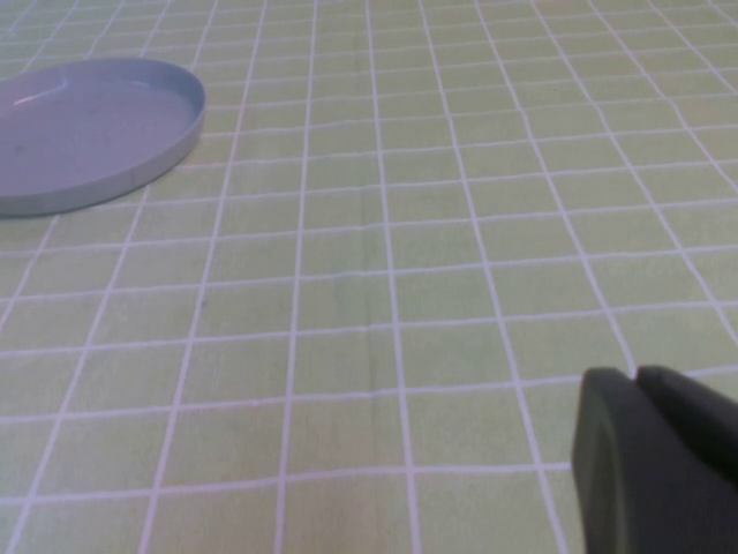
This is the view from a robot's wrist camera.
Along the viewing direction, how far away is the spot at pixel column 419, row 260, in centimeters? 37.4
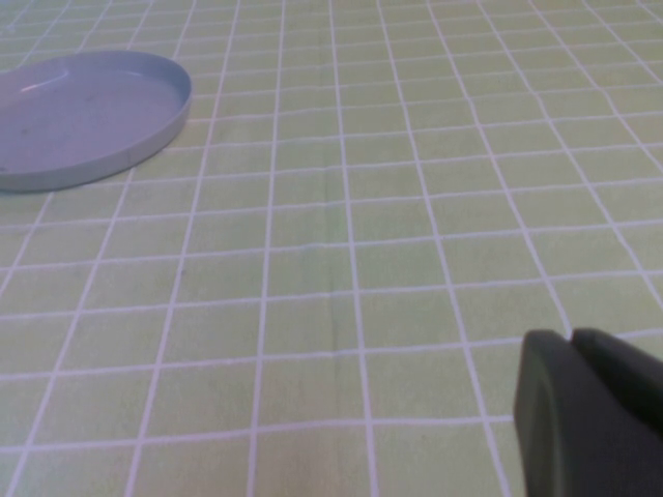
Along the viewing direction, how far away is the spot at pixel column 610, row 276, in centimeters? 33.1
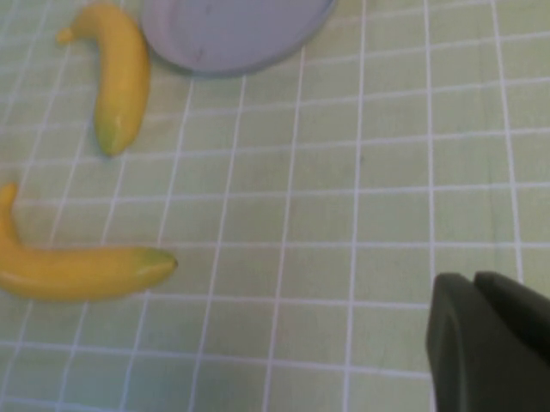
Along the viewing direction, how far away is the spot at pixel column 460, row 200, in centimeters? 34.3
